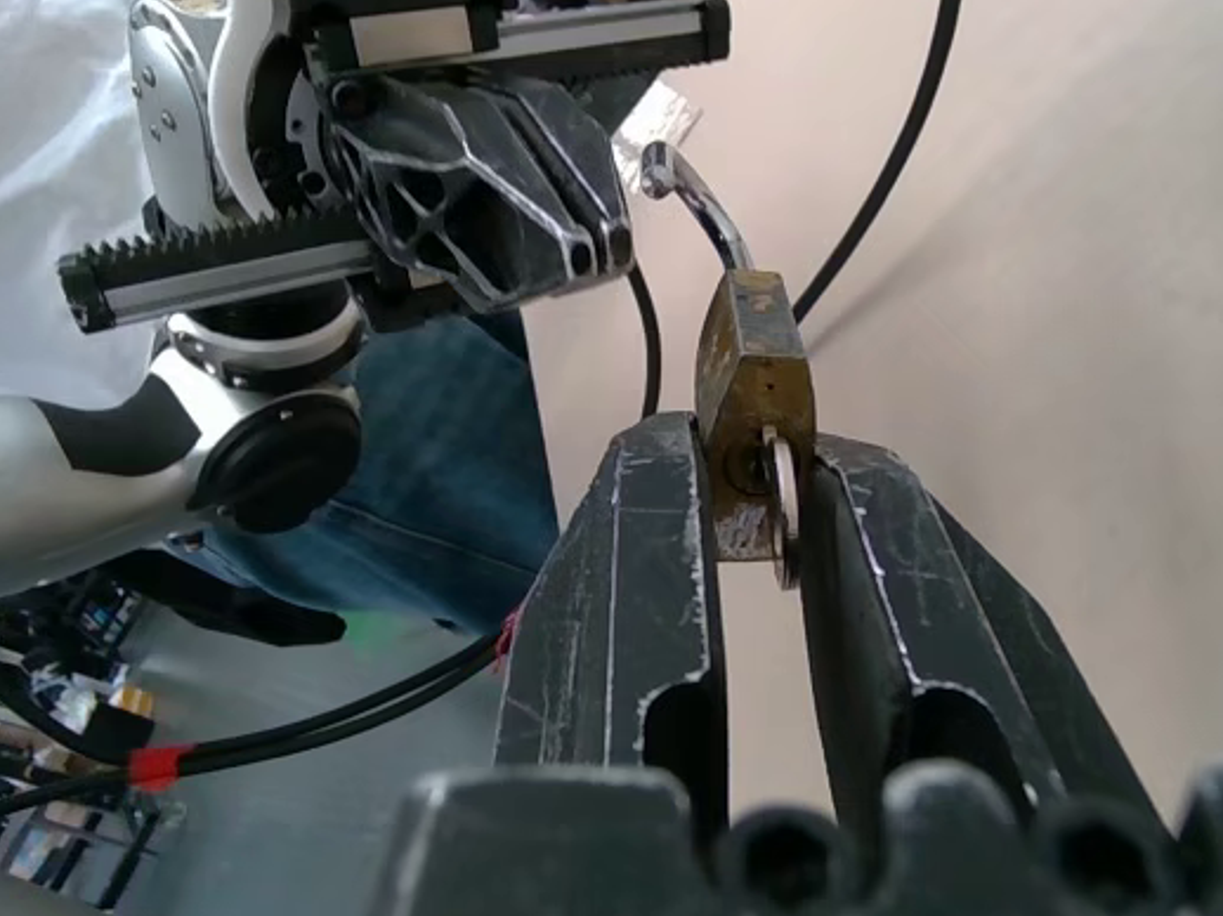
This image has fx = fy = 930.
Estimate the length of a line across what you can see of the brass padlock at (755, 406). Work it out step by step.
True span ≈ 3.3 cm
Edge pixels: (755, 270), (755, 560)
Apparent span = 560 - 270 = 290 px
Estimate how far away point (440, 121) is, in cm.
13.8
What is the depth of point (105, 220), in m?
0.517
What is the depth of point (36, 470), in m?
0.283
